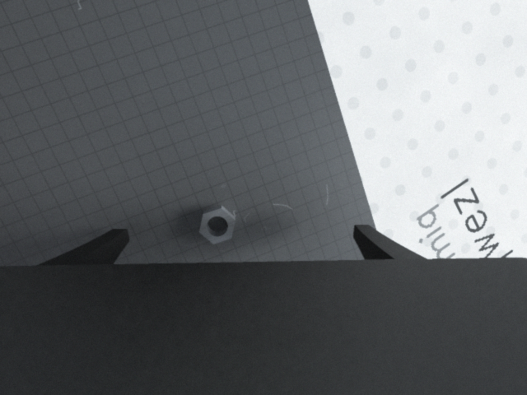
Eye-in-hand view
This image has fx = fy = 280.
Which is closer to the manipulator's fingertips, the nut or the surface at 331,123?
the nut

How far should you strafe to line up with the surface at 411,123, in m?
right by 0.091 meters

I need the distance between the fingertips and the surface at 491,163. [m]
about 0.150 meters

